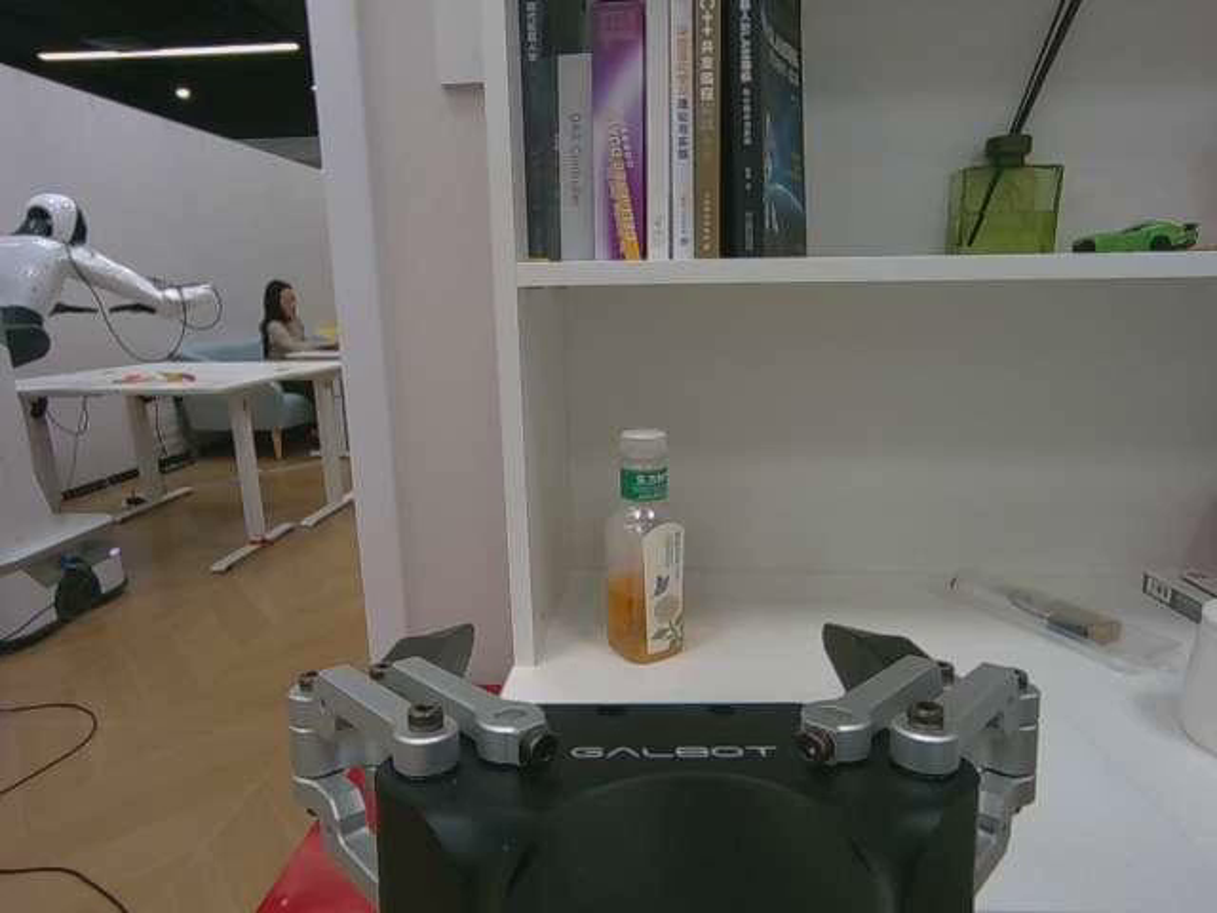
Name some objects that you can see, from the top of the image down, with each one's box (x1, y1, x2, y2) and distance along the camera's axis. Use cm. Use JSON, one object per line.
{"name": "book", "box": [591, 0, 648, 261], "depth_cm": 59.5}
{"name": "book", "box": [669, 0, 694, 259], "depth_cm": 57.6}
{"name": "book", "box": [694, 0, 723, 259], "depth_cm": 58.1}
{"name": "book", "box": [645, 0, 671, 261], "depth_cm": 58.9}
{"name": "book", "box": [724, 0, 806, 257], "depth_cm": 61.5}
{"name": "book", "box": [519, 0, 561, 259], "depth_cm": 60.3}
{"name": "book", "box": [550, 0, 595, 261], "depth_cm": 62.9}
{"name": "green glass diffuser bottle", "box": [947, 133, 1063, 255], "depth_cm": 72.4}
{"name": "green toy car", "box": [1072, 219, 1200, 253], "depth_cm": 51.2}
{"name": "blue armchair", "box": [177, 337, 316, 458], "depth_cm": 486.1}
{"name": "white table", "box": [17, 359, 352, 573], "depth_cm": 308.6}
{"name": "plastic juice bottle", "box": [607, 430, 685, 664], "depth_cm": 63.5}
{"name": "white table", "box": [0, 514, 112, 578], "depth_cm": 251.3}
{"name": "book", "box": [1141, 571, 1213, 622], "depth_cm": 75.4}
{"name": "white table", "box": [504, 573, 1217, 913], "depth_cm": 45.0}

